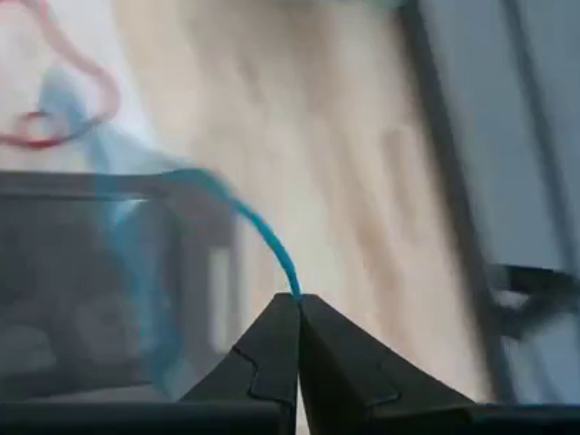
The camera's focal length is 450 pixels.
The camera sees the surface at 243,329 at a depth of 12.3 inches.
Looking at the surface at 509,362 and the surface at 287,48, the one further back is the surface at 509,362.
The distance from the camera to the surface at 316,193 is 13.6 inches.
